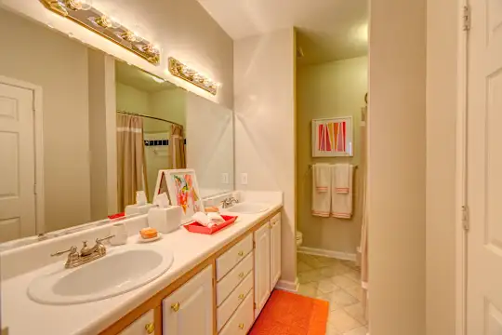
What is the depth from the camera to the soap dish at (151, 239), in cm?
115.0
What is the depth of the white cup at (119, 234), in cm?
109.8
